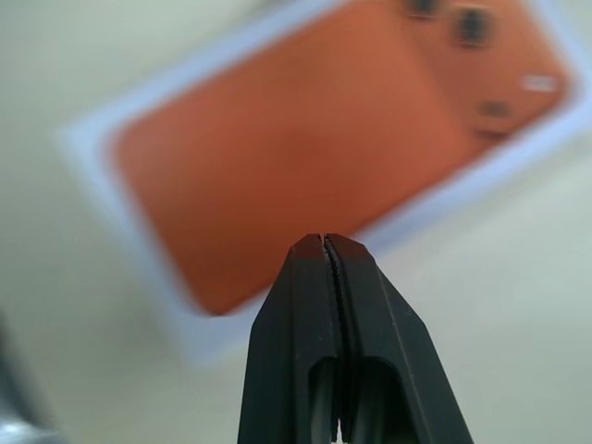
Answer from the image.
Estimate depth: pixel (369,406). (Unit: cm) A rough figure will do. 6 cm
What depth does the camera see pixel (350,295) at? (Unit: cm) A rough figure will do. 7 cm
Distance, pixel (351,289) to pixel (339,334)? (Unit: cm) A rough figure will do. 1 cm
